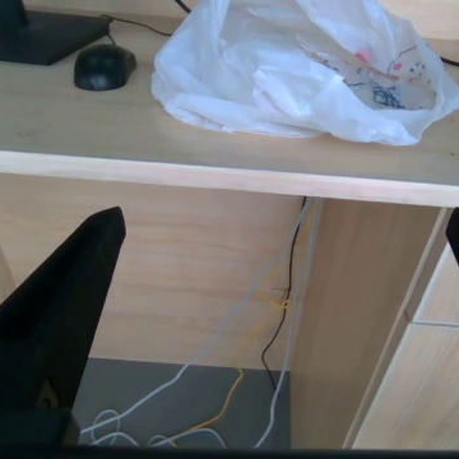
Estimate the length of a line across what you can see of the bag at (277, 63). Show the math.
Physical size ~ 27.4 cm
Edge pixels: (157, 54), (450, 78)
Size in pixels = sqrt((450 - 157)**2 + (78 - 54)**2) = 294 px
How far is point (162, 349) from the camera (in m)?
1.14
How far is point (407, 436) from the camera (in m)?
0.50
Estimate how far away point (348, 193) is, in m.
0.30
